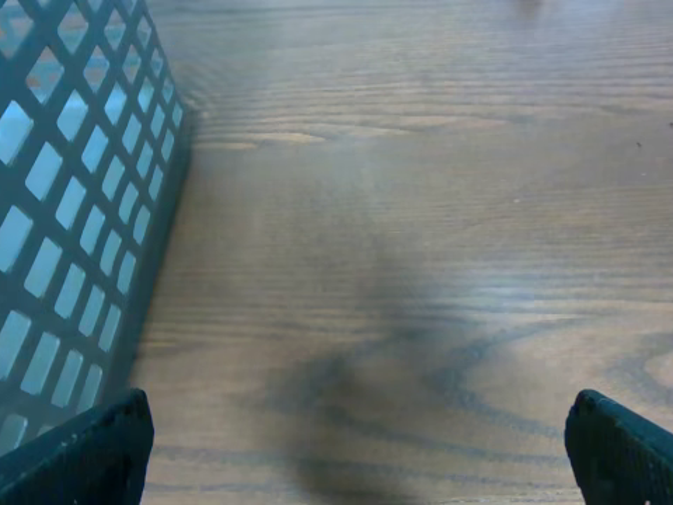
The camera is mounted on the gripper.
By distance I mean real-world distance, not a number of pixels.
- Between the spot at pixel (548,52) and the spot at pixel (241,218), what's the distance? Round it.
- Approx. 13 inches
- Depth of the spot at pixel (342,188) from the viewer? Round it.
- Approx. 14 inches
- Depth of the spot at pixel (241,218) from the viewer? Round it.
- Approx. 14 inches
- Judging from the image, how far is the spot at pixel (292,404) from the spot at pixel (342,188)? Round it.
- Approx. 7 inches
- What distance is the spot at pixel (637,362) from the camera at? Round it.
- Approx. 10 inches
- The spot at pixel (520,198) or the spot at pixel (292,404): which one is nearer the camera?
- The spot at pixel (292,404)
- Compute the depth of the spot at pixel (638,400) in camera coordinates. Round it.
- Approx. 10 inches
